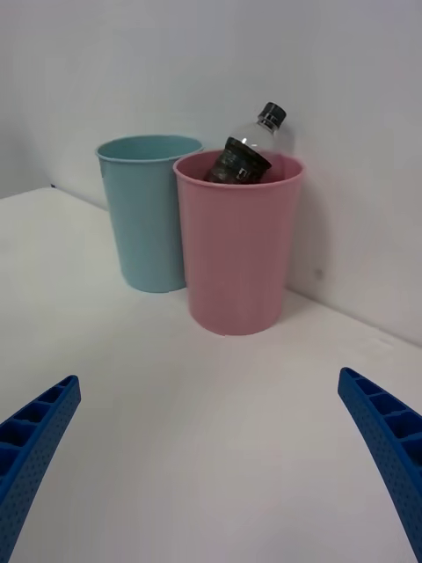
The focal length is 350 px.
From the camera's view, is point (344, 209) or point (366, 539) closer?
point (366, 539)

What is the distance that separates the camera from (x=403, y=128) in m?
0.385

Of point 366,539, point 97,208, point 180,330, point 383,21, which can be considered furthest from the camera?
point 97,208

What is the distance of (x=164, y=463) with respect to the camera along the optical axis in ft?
1.136

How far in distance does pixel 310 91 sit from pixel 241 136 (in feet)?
0.333

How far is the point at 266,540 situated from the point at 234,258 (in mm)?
287

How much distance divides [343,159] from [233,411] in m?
0.342

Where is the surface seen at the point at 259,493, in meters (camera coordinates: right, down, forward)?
(0.049, 0.197, 0.321)

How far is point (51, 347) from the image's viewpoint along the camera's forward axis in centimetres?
48.4

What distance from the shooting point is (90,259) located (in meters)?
0.689

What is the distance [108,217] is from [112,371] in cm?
51.1

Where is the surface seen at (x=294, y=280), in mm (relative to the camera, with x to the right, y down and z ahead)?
(145, -7, 580)

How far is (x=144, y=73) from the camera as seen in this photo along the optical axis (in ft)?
1.974

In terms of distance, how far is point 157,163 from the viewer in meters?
0.459

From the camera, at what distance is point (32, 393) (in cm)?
41.9

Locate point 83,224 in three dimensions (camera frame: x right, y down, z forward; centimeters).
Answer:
(-29.6, -14.1, 82.2)

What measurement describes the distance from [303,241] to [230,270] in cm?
16.0

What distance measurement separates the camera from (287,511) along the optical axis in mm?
308

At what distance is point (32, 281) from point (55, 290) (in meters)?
0.062

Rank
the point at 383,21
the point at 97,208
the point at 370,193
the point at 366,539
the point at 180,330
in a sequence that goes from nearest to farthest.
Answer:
the point at 366,539 < the point at 383,21 < the point at 370,193 < the point at 180,330 < the point at 97,208

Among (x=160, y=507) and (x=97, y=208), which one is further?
(x=97, y=208)

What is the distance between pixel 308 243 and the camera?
20.90 inches
